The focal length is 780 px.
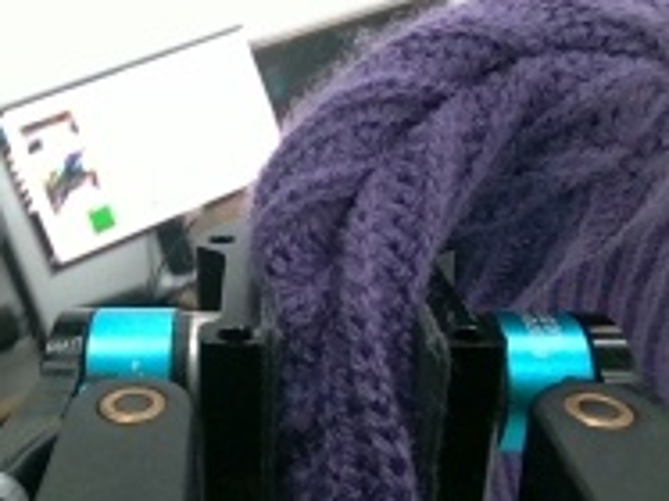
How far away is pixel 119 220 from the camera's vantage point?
1.67m

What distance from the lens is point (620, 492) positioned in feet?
0.21

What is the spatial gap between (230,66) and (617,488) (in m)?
1.80

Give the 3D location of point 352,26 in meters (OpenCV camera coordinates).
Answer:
(0.039, -0.558, 1.954)

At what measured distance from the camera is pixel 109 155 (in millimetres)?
1657

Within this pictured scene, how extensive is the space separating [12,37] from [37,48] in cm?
10.0

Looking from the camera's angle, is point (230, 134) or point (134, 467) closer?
point (134, 467)

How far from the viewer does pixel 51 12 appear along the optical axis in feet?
9.45

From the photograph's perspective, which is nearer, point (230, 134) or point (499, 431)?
point (499, 431)

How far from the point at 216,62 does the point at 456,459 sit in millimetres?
1764

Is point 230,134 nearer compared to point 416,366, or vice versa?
point 416,366

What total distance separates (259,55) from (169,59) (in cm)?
27.1

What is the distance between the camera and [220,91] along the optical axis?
5.815 ft

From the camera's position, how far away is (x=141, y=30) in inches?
117.67

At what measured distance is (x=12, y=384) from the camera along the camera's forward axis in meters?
2.97

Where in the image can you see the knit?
(541, 212)

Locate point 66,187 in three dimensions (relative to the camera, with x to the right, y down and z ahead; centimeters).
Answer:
(-57.8, -13.5, 161.6)

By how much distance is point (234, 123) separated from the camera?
1.79m
